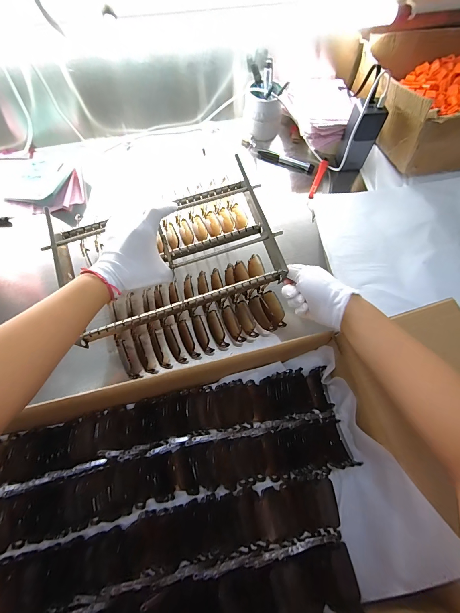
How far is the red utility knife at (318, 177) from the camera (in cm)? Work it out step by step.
Opposite edges: (325, 159), (310, 199)
Physical size across the line of sight ≈ 9.4 cm
Size in pixels = √((325 − 310)² + (199 − 159)²) = 43 px
Focal length ≈ 280 px
Depth = focal length × physical size / size in pixels = 280 × 9.4 / 43 = 61.2 cm
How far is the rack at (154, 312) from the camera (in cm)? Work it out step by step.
Opposite edges: (59, 286), (270, 225)
Physical size across the line of sight ≈ 35.0 cm
Size in pixels = √((270 − 59)² + (286 − 225)²) = 220 px
Depth = focal length × physical size / size in pixels = 280 × 35.0 / 220 = 44.5 cm
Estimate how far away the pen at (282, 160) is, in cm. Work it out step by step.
Opposite edges: (256, 152), (313, 171)
Physical size across the line of sight ≈ 13.9 cm
Size in pixels = √((313 − 256)² + (171 − 152)²) = 60 px
Depth = focal length × physical size / size in pixels = 280 × 13.9 / 60 = 64.9 cm
